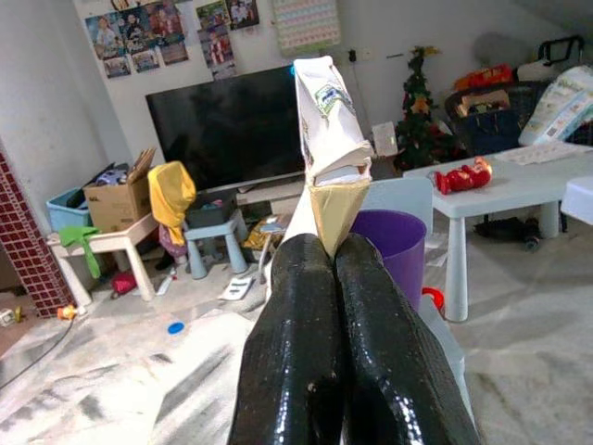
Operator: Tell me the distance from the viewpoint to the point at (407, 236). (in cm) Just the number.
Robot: 89
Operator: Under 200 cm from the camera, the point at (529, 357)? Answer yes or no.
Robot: Yes
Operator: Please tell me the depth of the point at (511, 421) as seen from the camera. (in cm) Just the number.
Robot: 95
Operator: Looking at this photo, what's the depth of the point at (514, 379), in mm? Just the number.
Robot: 1054
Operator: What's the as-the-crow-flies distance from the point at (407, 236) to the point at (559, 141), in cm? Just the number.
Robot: 113
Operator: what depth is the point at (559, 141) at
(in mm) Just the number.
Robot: 1557
